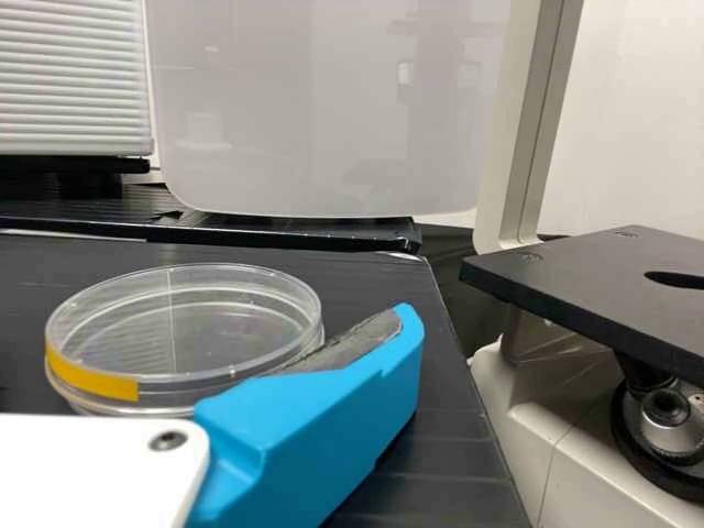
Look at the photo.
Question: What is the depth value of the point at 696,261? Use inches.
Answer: 11.5

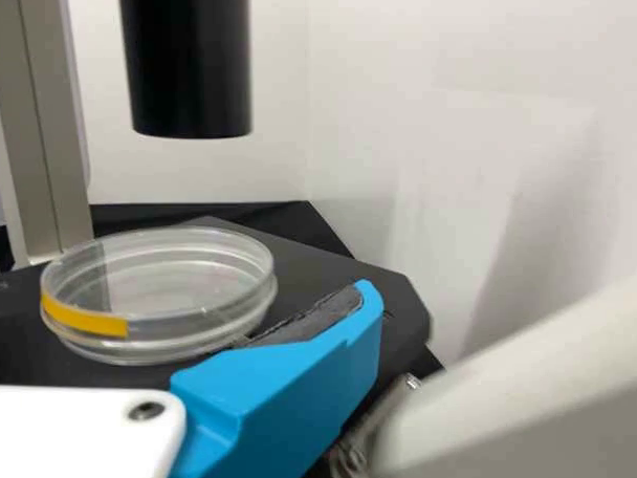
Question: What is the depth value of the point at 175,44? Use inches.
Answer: 6.6

